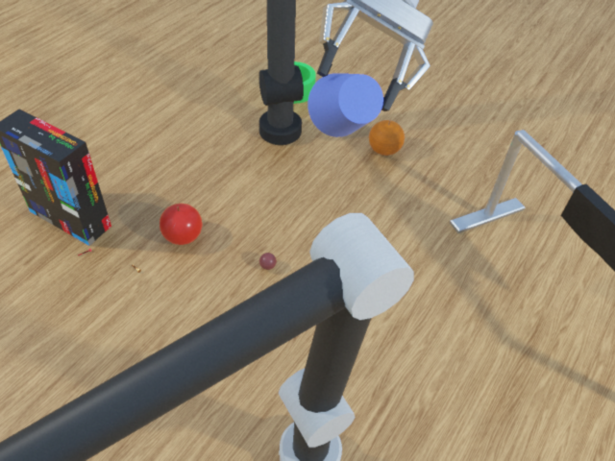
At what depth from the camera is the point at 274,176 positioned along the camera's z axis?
125.2 centimetres

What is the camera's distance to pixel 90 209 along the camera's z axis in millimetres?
1066

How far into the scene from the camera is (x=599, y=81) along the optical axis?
5.018 ft

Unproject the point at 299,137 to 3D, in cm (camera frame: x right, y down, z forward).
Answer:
(-1.9, -20.6, 132.9)

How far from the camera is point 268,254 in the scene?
107.3 cm

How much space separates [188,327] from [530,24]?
131.2cm

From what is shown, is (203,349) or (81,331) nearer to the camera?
(203,349)

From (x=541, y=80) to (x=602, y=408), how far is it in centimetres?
88.6

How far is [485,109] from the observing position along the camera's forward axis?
1431 millimetres

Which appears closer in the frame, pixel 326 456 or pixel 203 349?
pixel 203 349

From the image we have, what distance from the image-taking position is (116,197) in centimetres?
119.2

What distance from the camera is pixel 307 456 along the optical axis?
31.78 inches

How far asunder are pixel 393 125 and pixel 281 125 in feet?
0.788

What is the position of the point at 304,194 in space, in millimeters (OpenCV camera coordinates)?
(-7, -73, 1220)

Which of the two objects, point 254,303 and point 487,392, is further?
point 487,392

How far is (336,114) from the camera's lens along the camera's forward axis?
0.789 metres

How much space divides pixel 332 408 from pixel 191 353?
25.4 cm
